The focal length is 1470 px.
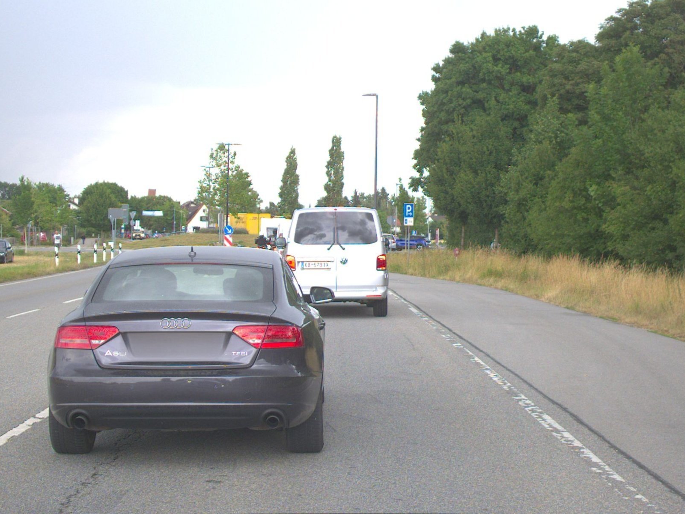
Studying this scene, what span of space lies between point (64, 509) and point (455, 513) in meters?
2.16

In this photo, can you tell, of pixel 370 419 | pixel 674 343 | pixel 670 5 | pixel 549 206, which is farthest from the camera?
pixel 670 5

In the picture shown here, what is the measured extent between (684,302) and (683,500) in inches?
752

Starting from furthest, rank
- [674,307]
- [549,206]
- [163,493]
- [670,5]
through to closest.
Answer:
1. [670,5]
2. [549,206]
3. [674,307]
4. [163,493]

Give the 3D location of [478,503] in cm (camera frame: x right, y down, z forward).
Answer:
(77, 138, 831)

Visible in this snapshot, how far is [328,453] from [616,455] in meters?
2.03

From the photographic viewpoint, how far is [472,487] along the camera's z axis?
8827mm

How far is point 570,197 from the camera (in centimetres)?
4976

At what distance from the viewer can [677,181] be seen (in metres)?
43.6

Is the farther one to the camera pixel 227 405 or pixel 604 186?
pixel 604 186

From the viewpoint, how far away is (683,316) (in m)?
26.4

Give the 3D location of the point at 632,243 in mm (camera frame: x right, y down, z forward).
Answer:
(9072, -428, 45908)

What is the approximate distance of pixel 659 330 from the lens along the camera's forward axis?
83.5ft

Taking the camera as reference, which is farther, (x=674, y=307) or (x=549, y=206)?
(x=549, y=206)

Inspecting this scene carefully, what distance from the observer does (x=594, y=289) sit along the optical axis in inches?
1396

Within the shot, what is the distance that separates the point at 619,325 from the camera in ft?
85.7

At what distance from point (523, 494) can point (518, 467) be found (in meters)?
0.90

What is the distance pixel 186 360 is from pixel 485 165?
6141 centimetres

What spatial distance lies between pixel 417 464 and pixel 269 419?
125 centimetres

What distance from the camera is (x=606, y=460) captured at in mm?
9867

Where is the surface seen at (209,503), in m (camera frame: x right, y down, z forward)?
(-0.75, 1.38, 8.26)

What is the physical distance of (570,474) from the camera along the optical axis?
9164 mm

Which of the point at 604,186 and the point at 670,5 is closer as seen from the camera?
the point at 604,186
